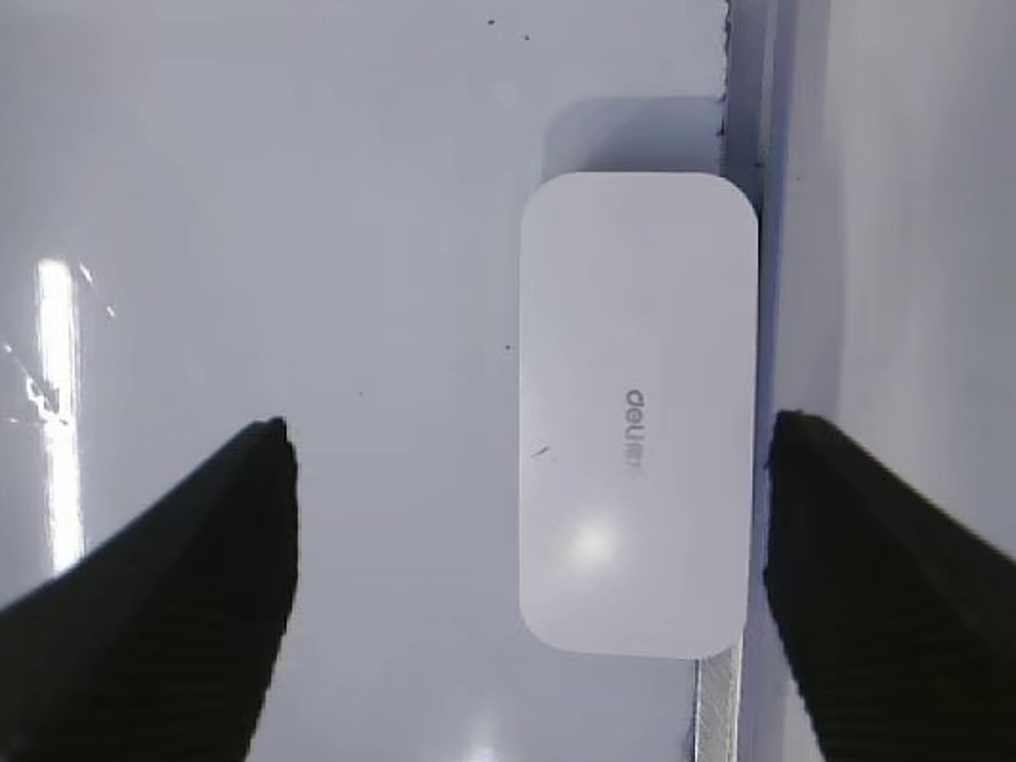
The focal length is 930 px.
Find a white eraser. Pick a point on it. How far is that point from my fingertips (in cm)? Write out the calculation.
Where the fingertips would meet: pixel (526, 476), depth: about 12.1 cm
White eraser: pixel (638, 262), depth: about 24.0 cm
Forward = object depth - fingertip depth = 24.0 - 12.1 = 11.9 cm
Right of the fingertips: about 2.8 cm
Down from the fingertips: about -3.0 cm
Total distance = sqrt(forward^2 + right^2 + down^2) = sqrt(11.9^2 + 2.8^2 + (-3.0)^2) = 12.6 cm
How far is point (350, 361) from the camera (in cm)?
28.4
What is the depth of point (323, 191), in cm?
27.8
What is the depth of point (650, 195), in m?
0.242
